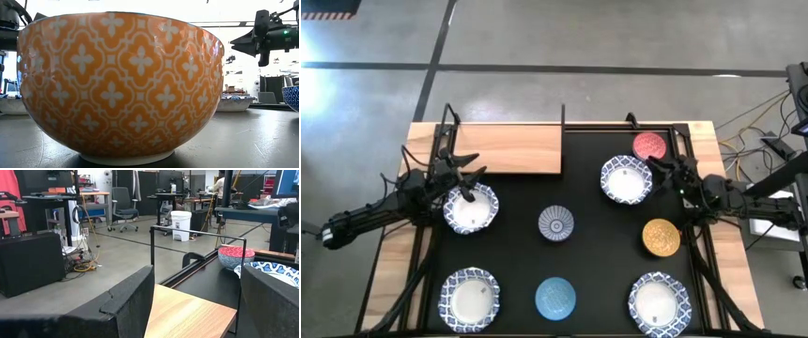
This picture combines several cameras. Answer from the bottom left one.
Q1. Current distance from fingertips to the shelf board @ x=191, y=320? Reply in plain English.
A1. I'd put it at 26.9 centimeters.

